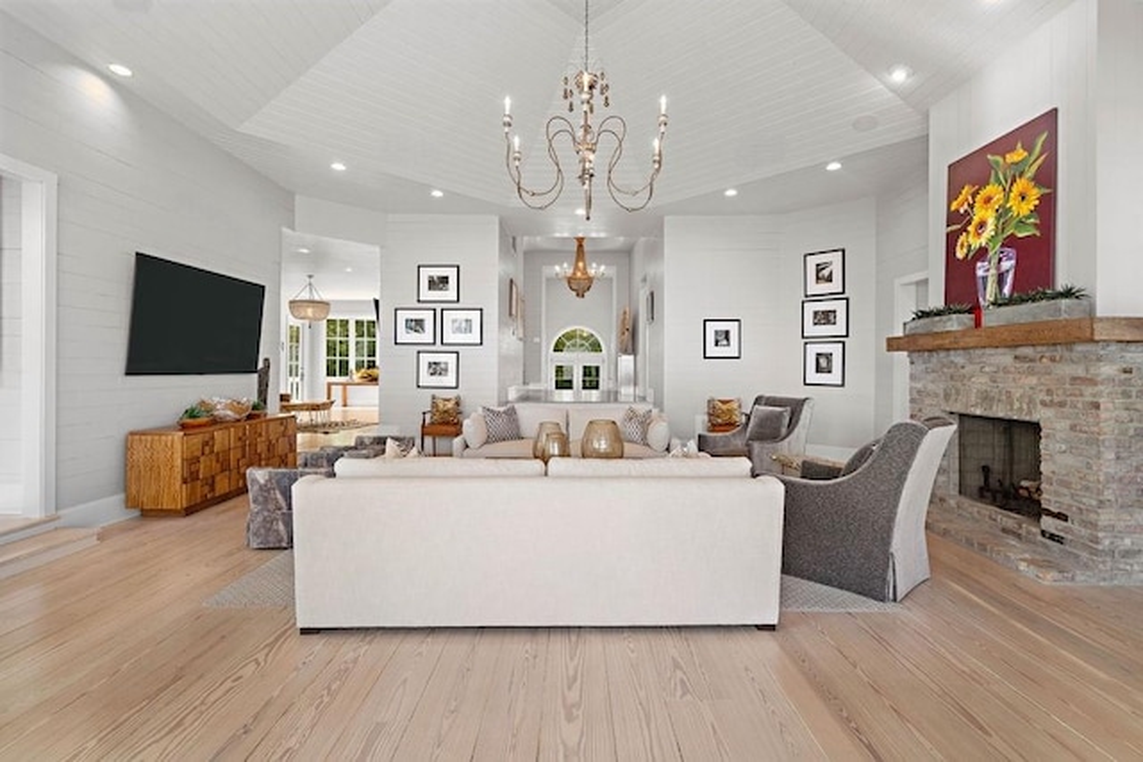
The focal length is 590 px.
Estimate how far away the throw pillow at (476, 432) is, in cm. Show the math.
Edge pixels: (475, 411), (475, 448)
Real span ≈ 36.0 cm
Span in the image = 448 - 411 = 37 px
Depth = focal length * real span / span in the image = 590 * 36.0 / 37 = 574.1 cm
